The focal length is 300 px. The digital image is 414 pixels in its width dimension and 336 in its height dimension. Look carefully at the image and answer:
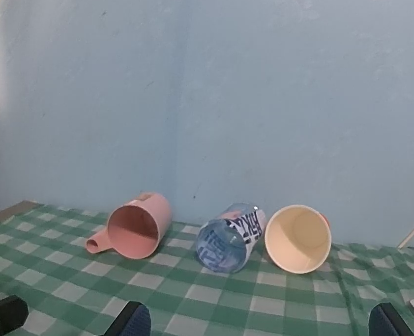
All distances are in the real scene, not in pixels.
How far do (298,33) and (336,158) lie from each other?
0.217m

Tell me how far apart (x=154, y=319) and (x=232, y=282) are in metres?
0.111

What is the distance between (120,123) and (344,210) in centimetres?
42.0

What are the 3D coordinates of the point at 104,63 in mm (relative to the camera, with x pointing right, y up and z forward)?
(-197, 202, 531)

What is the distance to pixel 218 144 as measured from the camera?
0.500 m

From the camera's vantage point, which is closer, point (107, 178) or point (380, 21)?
point (380, 21)

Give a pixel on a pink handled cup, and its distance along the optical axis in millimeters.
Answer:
[137, 232], 437 millimeters

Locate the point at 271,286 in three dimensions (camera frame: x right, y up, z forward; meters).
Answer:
(0.073, -0.135, 0.320)

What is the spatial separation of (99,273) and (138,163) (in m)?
0.242

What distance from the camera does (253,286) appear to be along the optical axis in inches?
12.70

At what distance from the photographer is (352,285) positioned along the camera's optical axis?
0.319m

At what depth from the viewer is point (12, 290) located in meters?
0.274

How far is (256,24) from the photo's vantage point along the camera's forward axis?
460 mm

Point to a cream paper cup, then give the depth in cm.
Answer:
(298, 238), 40.8 cm

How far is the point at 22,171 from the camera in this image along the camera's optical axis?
60.8 centimetres

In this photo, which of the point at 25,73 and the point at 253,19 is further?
the point at 25,73

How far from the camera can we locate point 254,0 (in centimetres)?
45.6

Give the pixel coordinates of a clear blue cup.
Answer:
(230, 243)

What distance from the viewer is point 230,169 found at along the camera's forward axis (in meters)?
0.501

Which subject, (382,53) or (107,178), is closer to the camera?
(382,53)
